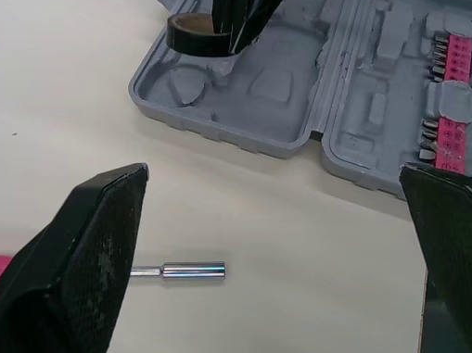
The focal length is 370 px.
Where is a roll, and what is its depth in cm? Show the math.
Pixel: (191, 36)
Opposite edges: (167, 33), (230, 36)
Span in pixels = sqrt((230 - 167)^2 + (36 - 33)^2) = 63 px
True span: about 3.2 cm
Depth = focal length * true span / span in pixels = 370 * 3.2 / 63 = 18.8 cm
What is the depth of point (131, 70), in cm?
26.0
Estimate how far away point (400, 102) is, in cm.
24.7
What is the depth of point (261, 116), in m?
0.239
